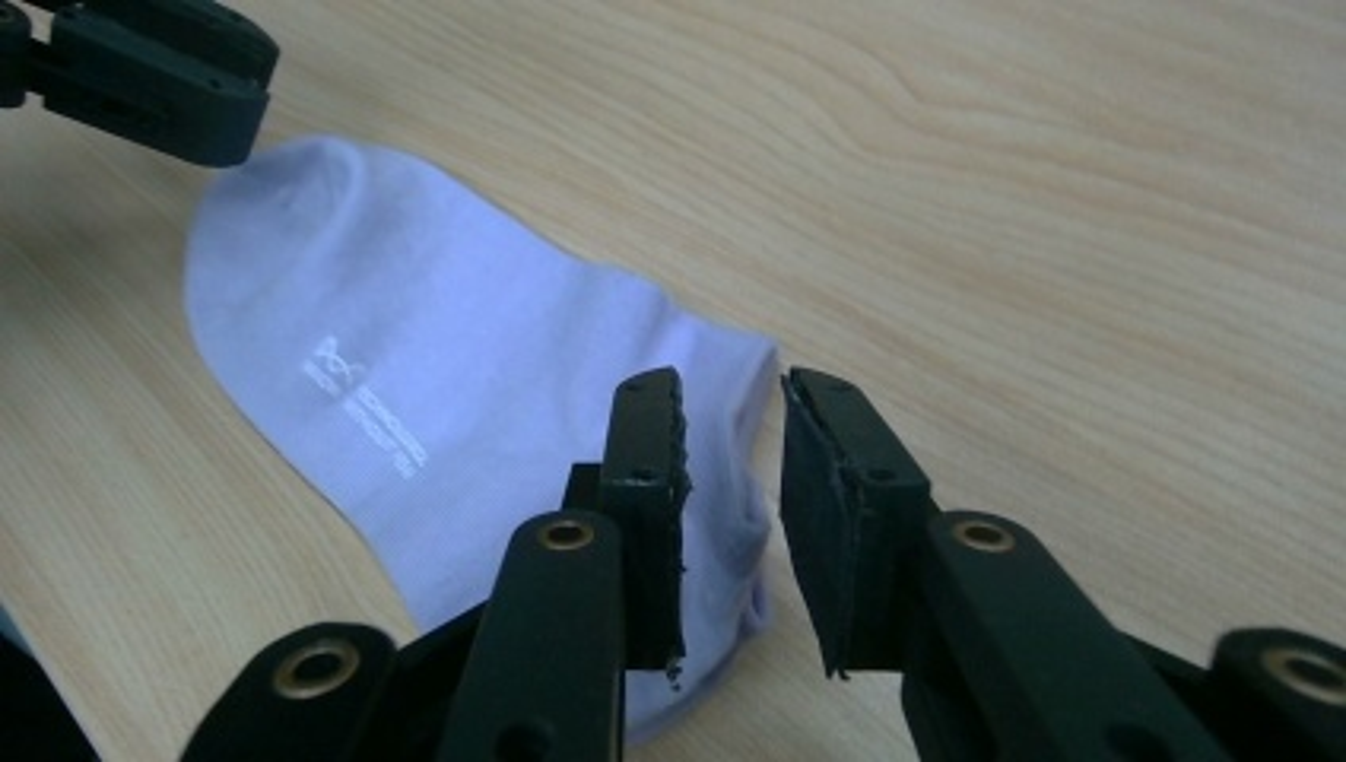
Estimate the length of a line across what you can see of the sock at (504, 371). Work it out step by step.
Physical span ~ 9.0 cm
Opposite edges: (395, 585), (565, 254)
Apparent span = sqrt((565 - 395)**2 + (585 - 254)**2) = 372 px
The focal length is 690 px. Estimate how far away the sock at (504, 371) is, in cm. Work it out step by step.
Depth = focal length * physical span / apparent span = 690 * 9.0 / 372 = 16.7 cm
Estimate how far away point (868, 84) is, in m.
0.20
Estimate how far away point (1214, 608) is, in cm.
12.8
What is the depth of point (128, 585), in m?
0.16
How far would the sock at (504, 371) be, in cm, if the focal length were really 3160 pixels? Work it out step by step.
Depth = focal length * physical span / apparent span = 3160 * 9.0 / 372 = 76.5 cm
